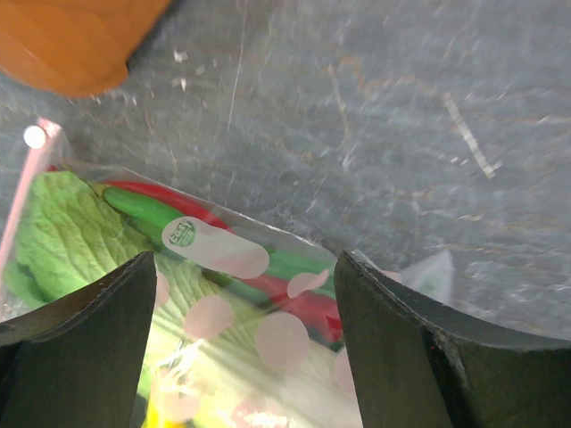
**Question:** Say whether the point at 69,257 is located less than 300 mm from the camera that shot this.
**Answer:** Yep.

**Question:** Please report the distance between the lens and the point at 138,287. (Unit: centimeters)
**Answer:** About 11.9 cm.

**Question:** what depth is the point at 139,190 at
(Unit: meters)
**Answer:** About 0.249 m.

